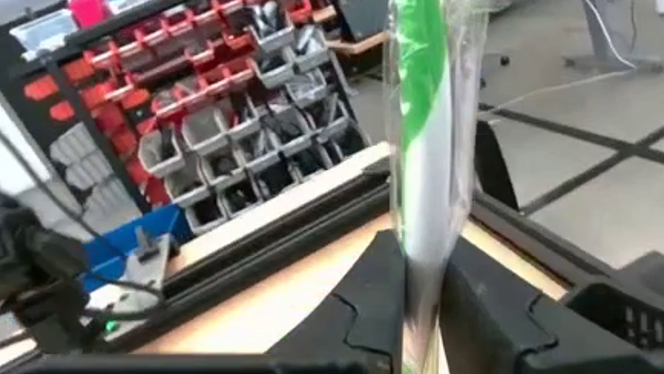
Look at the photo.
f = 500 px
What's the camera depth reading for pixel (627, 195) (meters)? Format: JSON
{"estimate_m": 1.68}
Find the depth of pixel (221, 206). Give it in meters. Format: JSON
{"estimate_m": 2.12}
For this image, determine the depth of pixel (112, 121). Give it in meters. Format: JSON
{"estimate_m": 2.25}
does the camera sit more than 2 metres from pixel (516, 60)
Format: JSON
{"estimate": true}
